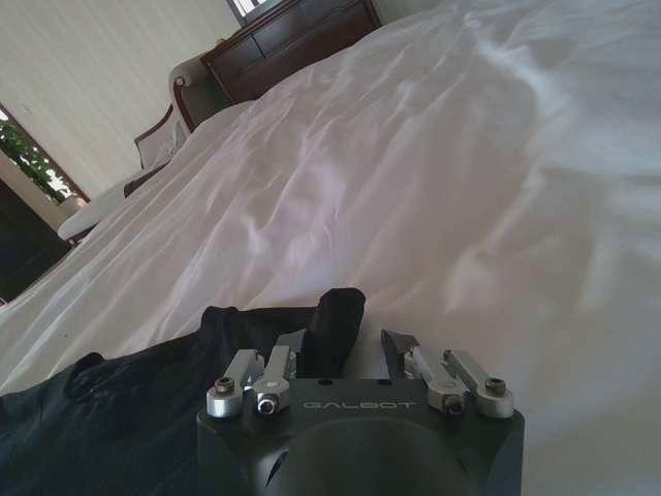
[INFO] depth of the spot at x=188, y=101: 2.687 m.
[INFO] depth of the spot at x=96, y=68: 3.303 m.
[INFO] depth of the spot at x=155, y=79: 3.304 m.
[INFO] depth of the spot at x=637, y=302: 0.170 m.
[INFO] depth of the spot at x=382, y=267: 0.285 m.
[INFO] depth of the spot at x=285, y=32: 2.560 m.
